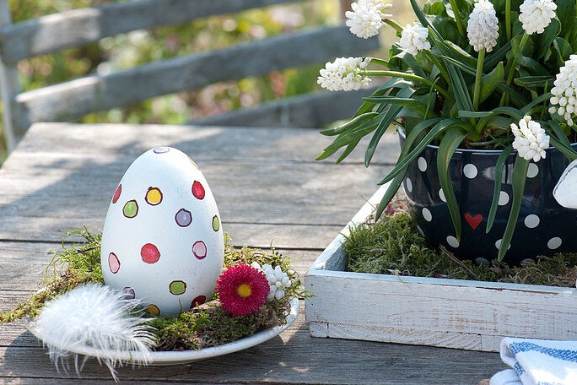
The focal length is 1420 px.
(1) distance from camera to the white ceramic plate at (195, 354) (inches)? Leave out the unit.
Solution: 29.2
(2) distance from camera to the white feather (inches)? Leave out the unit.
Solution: 29.2
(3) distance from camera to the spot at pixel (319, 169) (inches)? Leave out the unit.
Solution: 42.4
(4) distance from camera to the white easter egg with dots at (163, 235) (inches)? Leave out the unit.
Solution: 30.0
